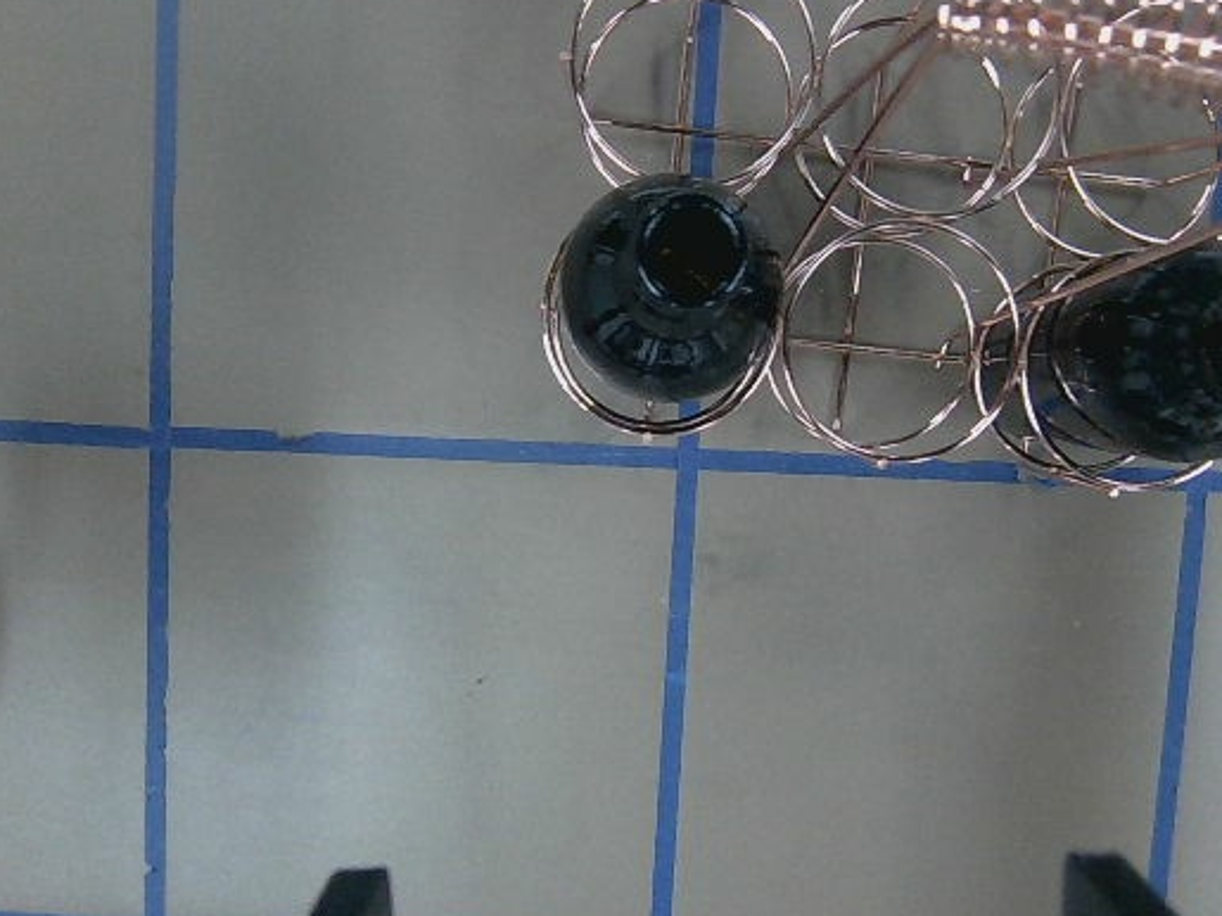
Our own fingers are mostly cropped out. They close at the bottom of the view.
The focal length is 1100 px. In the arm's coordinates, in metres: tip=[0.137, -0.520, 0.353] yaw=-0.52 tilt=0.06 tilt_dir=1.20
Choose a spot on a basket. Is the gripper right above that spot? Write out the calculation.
Basket: pixel (1168, 29)
Where the gripper would land: (674, 574)
Error right in the picture: about 0.077 m
Error up in the picture: about 0.132 m
Picture right, in the arm's axes = (cos(yaw), sin(yaw)) = (cos(-0.52), sin(-0.52)) = (0.868, -0.497)
Picture up, in the arm's axes = (-sin(yaw), cos(yaw)) = (0.497, 0.868)
Move = error right * picture right + error up * picture up = 0.077 * (0.868, -0.497) + 0.132 * (0.497, 0.868) = (0.132, 0.076) m
Goal = tip + move = (0.137, -0.520) + (0.132, 0.076) = (0.269, -0.444) m
Length of the move = sqrt(0.132^2 + 0.076^2) = 0.152 m
Lined up (within 0.02 m)? 0.152 >= 0.02, so no
